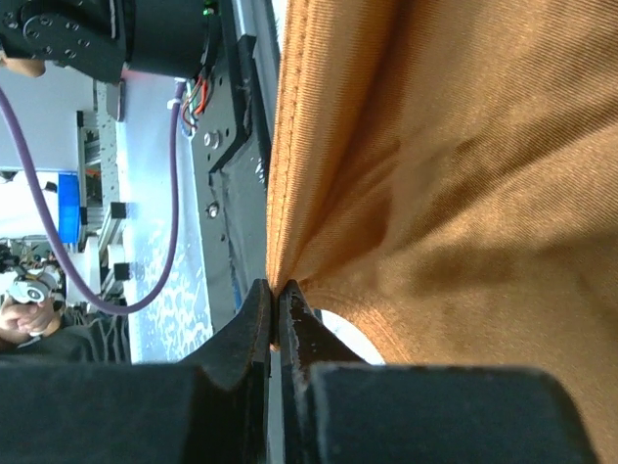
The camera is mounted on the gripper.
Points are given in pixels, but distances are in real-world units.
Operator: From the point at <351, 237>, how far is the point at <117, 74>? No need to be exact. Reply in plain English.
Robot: Approximately 22cm.
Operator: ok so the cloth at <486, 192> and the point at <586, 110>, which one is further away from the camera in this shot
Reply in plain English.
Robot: The cloth at <486, 192> is farther.
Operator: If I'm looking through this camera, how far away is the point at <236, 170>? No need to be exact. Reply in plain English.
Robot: About 30cm.
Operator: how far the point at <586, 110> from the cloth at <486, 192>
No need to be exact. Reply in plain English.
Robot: I get 3cm.
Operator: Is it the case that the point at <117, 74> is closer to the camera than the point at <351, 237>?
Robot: no
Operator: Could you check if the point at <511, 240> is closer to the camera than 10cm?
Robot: no
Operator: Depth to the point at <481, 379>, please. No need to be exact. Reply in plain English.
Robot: I'd say 3cm.
